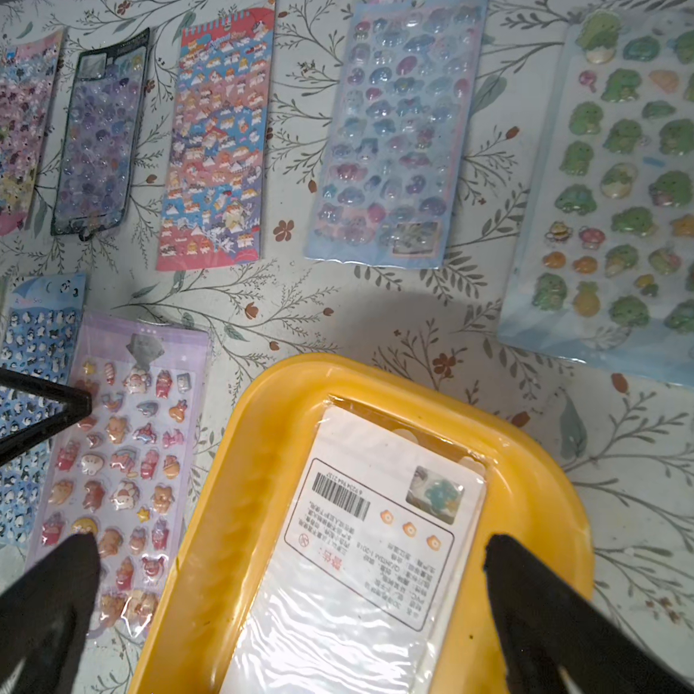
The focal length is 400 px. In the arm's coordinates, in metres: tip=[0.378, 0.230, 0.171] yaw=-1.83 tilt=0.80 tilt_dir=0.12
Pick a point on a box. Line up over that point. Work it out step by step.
Box: at (272, 399)
Where the gripper would land: (387, 495)
Error right in the picture: about -0.055 m
Error up in the picture: about 0.047 m
Picture right, in the arm's axes = (cos(yaw), sin(yaw)) = (cos(-1.83), sin(-1.83)) = (-0.256, -0.967)
Picture up, in the arm's axes = (-sin(yaw), cos(yaw)) = (0.967, -0.256)
Move = error right * picture right + error up * picture up = -0.055 * (-0.256, -0.967) + 0.047 * (0.967, -0.256) = (0.060, 0.041) m
New position = tip + move = (0.378, 0.230) + (0.060, 0.041) = (0.438, 0.271) m
Length of the move = sqrt(0.060^2 + 0.041^2) = 0.073 m
Already lined up (within 0.02 m)? 0.073 >= 0.02, so no
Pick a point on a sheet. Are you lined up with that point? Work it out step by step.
Sheet: at (384, 536)
Where the gripper would land: (387, 495)
Error right in the picture: about -0.003 m
Error up in the picture: about -0.020 m
Picture right, in the arm's axes = (cos(yaw), sin(yaw)) = (cos(-1.83), sin(-1.83)) = (-0.256, -0.967)
Picture up, in the arm's axes = (-sin(yaw), cos(yaw)) = (0.967, -0.256)
Move = error right * picture right + error up * picture up = -0.003 * (-0.256, -0.967) + (-0.020) * (0.967, -0.256) = (-0.019, 0.008) m
New position = tip + move = (0.378, 0.230) + (-0.019, 0.008) = (0.359, 0.238) m
Length of the move = sqrt((-0.019)^2 + 0.008^2) = 0.021 m
Lined up (within 0.02 m)? 0.021 >= 0.02, so no
